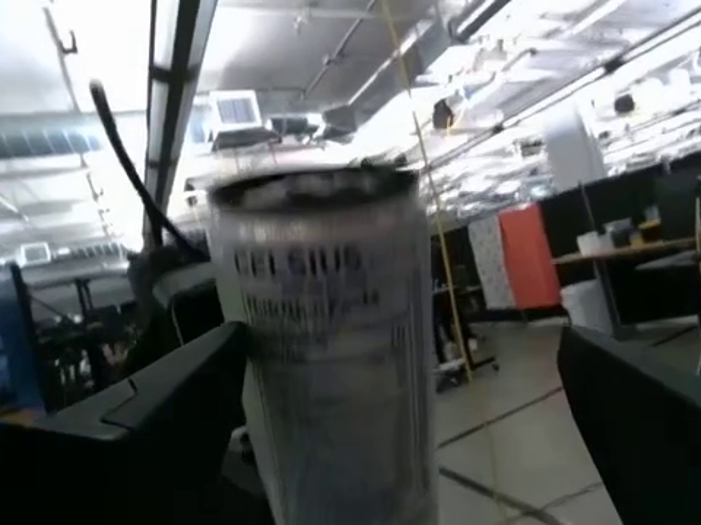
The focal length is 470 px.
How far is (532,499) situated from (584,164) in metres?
3.434

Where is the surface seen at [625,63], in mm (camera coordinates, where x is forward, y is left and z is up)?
(3764, -2240, 1623)

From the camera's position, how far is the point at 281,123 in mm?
3978

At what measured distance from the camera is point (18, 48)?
2.895 m

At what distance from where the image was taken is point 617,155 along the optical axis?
4223mm

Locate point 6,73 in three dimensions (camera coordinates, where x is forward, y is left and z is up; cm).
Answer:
(305.6, 218.5, 120.3)

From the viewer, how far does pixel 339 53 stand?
3.424 meters

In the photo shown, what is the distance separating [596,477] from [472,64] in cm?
304.1

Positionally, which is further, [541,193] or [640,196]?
[541,193]

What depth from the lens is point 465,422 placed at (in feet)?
11.712

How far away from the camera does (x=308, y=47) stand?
131.41 inches

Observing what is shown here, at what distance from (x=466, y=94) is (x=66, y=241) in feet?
12.290

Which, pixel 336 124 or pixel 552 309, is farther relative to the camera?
pixel 552 309

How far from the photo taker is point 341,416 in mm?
130

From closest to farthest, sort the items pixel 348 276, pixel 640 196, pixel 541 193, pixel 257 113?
pixel 348 276 < pixel 257 113 < pixel 640 196 < pixel 541 193

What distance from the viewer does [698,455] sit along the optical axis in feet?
0.220

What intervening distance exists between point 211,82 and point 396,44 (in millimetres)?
1396

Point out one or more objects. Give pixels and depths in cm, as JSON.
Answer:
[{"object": "can", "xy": [317, 336], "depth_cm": 12.4}]
